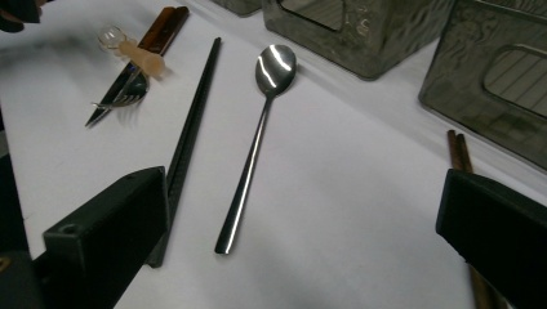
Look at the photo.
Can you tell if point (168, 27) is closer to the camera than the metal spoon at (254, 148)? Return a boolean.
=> False
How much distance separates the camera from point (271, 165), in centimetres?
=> 18.9 centimetres
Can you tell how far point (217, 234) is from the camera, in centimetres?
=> 16.2 centimetres
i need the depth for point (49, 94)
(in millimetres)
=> 280 millimetres
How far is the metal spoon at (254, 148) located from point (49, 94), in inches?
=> 9.2 inches
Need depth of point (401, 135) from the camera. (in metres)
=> 0.192 metres
